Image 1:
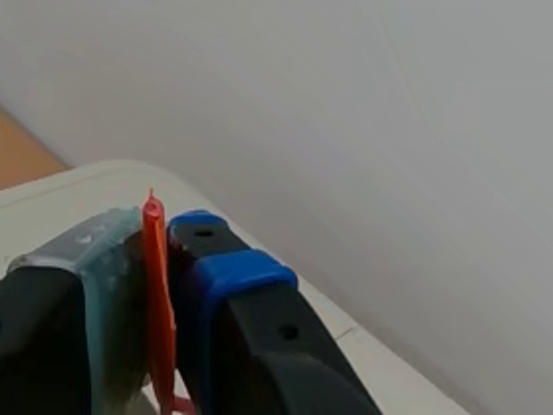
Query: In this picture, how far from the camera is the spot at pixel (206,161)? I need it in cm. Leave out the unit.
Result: 89
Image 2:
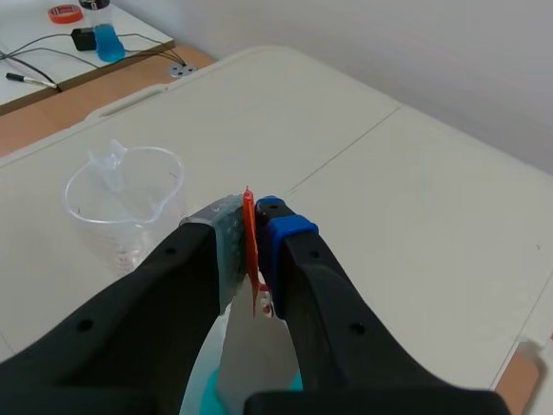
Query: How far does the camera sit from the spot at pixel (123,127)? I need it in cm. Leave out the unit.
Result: 48
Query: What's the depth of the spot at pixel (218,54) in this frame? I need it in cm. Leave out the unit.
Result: 99
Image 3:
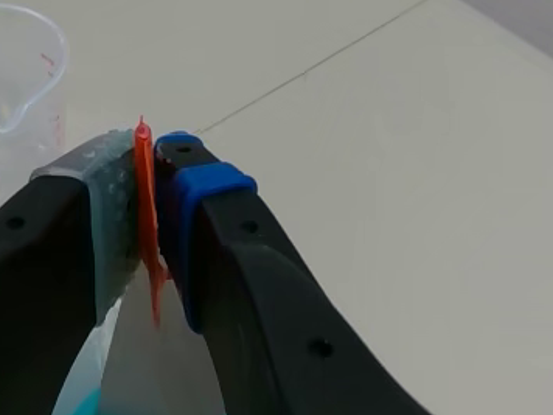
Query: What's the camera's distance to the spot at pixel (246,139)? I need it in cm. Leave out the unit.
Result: 39
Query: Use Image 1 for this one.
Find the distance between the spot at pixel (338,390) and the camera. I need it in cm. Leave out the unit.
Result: 8
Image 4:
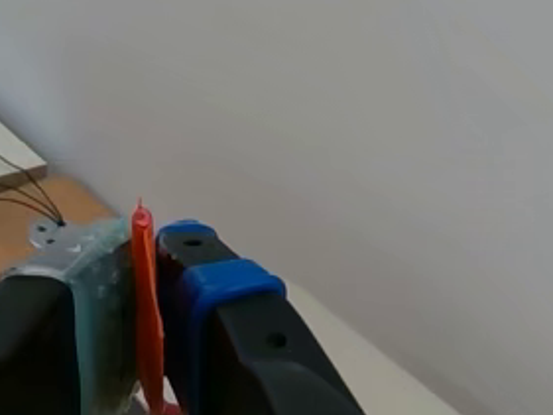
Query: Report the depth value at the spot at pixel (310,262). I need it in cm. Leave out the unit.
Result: 85
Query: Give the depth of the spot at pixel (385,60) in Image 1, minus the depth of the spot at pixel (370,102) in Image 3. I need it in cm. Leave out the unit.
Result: 28
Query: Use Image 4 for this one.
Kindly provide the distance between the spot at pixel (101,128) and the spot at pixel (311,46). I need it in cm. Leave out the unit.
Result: 38
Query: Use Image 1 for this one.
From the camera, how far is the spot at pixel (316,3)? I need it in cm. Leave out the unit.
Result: 74
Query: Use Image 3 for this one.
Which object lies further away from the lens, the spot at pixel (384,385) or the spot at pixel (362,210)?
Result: spot at pixel (362,210)
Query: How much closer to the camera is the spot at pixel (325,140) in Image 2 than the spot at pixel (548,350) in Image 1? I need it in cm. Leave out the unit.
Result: 22
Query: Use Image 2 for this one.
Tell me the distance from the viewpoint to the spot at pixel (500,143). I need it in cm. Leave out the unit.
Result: 60
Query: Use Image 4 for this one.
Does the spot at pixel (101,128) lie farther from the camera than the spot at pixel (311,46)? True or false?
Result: true
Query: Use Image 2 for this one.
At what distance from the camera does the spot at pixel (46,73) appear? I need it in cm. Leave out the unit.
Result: 93
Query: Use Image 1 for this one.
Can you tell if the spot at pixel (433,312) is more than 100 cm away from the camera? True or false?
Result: false
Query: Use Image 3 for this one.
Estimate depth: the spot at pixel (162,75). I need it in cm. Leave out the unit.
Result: 40
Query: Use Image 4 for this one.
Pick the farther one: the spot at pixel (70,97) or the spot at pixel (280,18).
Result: spot at pixel (70,97)
